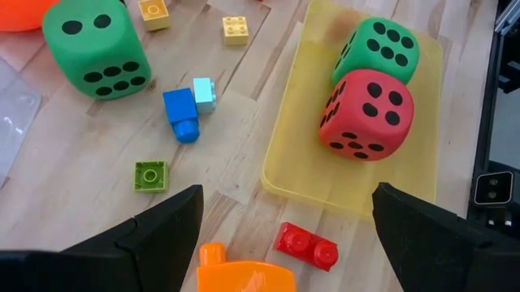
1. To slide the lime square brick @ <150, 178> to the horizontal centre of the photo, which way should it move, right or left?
Right.
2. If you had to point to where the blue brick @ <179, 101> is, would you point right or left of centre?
Left.
